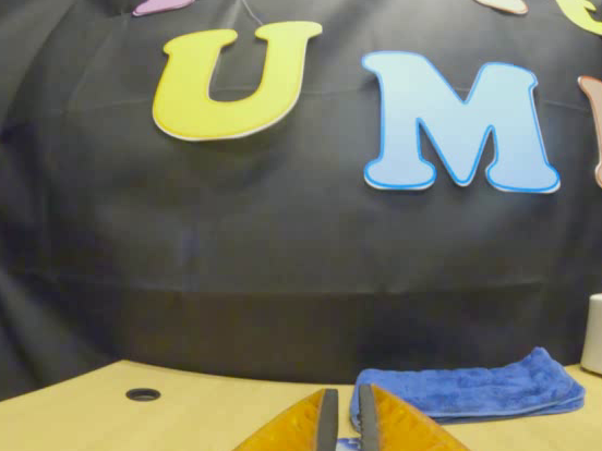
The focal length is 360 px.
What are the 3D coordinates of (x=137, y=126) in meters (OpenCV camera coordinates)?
(-0.332, -0.225, 0.623)

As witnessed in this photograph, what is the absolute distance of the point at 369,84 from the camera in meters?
0.610

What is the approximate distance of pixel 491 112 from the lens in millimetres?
569

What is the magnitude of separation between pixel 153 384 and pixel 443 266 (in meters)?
0.568

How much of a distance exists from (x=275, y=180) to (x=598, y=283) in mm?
679

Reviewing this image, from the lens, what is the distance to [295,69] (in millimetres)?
624

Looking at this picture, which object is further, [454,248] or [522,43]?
[522,43]

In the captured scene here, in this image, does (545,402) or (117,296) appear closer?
(545,402)

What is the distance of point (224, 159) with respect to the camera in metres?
0.604

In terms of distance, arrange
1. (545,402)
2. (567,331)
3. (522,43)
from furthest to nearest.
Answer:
1. (522,43)
2. (567,331)
3. (545,402)

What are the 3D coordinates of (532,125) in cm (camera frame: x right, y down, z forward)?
(45.4, -23.5, 55.7)

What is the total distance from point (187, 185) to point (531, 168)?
64.0cm

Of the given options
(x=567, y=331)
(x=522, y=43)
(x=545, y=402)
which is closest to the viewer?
(x=545, y=402)

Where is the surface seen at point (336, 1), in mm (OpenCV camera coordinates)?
(63, -600, 657)

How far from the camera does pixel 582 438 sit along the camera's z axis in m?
0.235

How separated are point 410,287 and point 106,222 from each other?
57.4 centimetres

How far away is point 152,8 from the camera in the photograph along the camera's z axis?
705 mm

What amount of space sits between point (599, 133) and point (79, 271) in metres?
1.166

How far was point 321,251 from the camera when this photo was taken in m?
0.570

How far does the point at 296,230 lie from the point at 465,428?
0.435 meters

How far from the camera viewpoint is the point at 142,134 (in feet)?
2.033

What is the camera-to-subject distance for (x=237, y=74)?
2.088 ft
